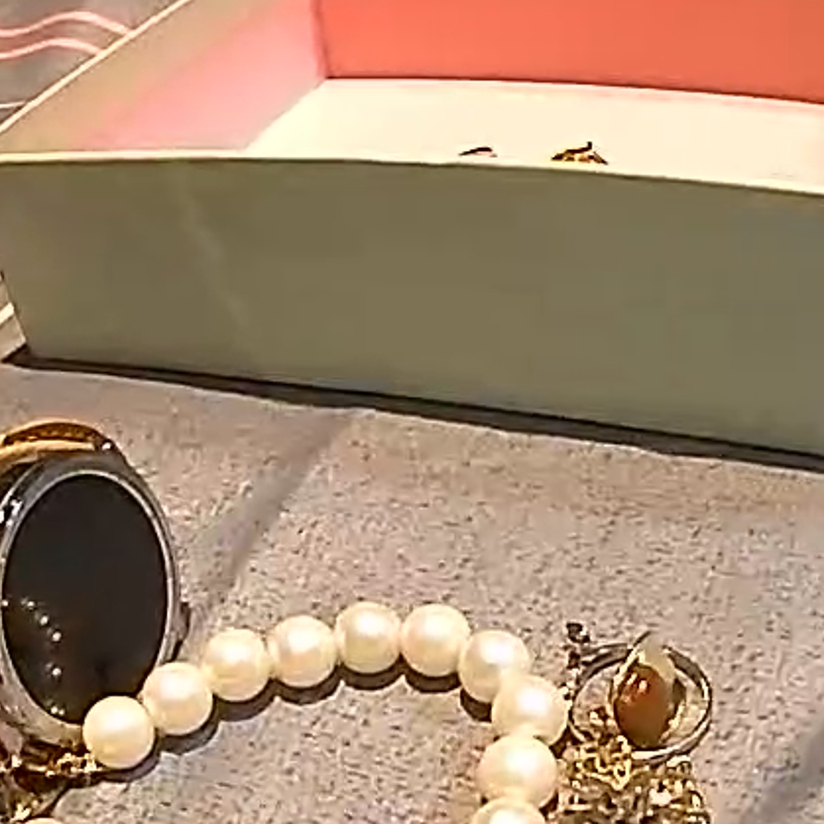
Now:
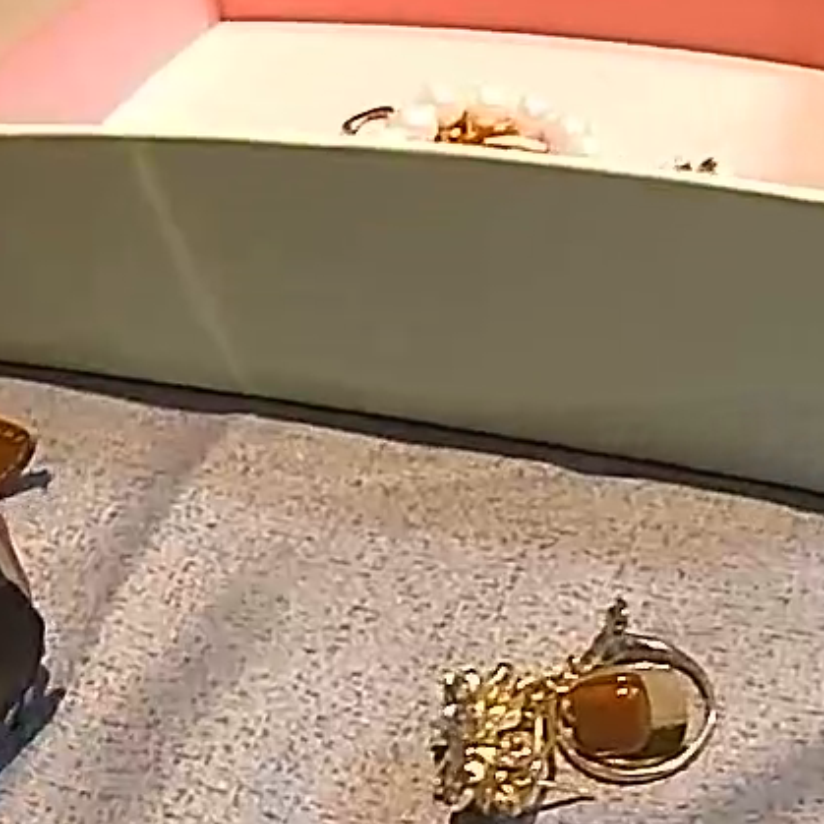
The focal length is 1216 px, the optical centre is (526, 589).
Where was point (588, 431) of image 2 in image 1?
[669, 415]
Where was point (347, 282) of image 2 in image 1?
[456, 285]
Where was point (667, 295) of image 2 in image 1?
[733, 288]
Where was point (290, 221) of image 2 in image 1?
[406, 232]
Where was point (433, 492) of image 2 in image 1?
[533, 468]
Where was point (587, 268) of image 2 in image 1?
[663, 266]
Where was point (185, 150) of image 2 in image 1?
[315, 171]
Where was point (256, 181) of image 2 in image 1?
[377, 198]
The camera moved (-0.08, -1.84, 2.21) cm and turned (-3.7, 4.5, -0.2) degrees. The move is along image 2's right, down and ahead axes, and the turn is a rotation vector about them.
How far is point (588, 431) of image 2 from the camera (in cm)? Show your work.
In image 1: (669, 415)
Lens distortion: small
Corrected for the turn = (669, 415) rotated by (3.7, -4.5, 0.2) degrees = (575, 336)
Disparity in y = 336 - 431 = -95 px
Pixels from centre = 336 - 589 = -253 px
Depth = (focal length × move down - pixels from centre × move ahead) / disparity = (1216 × (-1.84) - (-253) × 2.21) / (-95) = (-2237.44 - (-559.13)) / (-95) = -1678.31 / (-95) = 17.7 cm
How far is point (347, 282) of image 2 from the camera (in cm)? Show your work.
In image 1: (456, 285)
Lens distortion: too large to triangulate
Depth by eye ≈ 16.6 cm
